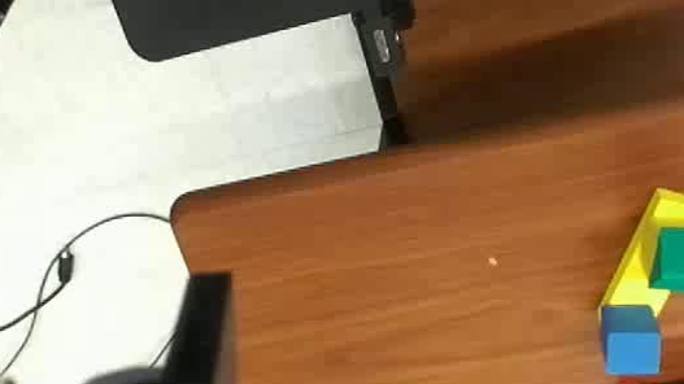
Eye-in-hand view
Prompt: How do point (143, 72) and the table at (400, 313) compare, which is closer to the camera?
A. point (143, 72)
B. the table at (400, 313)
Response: B

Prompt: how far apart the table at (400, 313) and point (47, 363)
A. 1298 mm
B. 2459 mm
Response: A

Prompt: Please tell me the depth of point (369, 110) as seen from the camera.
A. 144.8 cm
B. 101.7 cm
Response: A

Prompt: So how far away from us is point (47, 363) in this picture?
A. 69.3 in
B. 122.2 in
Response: A

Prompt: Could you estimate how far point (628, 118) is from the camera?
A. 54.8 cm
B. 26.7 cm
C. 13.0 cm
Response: A

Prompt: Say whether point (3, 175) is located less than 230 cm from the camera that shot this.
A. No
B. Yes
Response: B

